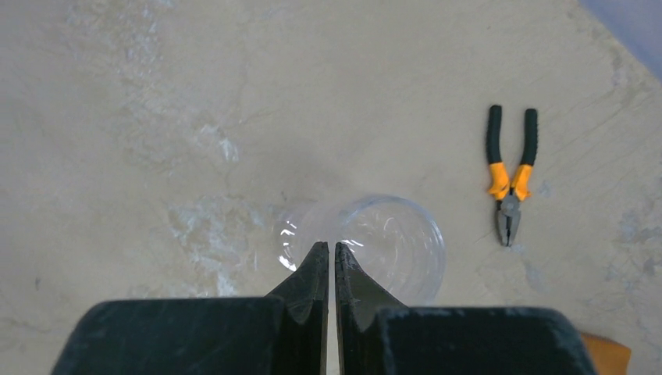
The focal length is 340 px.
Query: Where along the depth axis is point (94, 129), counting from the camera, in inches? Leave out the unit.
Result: 12.1
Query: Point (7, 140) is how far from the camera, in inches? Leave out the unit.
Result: 11.8
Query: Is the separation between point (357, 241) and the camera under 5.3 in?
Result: no
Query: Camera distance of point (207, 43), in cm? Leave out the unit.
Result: 31.6
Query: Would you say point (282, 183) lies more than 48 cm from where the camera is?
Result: no
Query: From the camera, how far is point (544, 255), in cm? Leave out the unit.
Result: 35.9
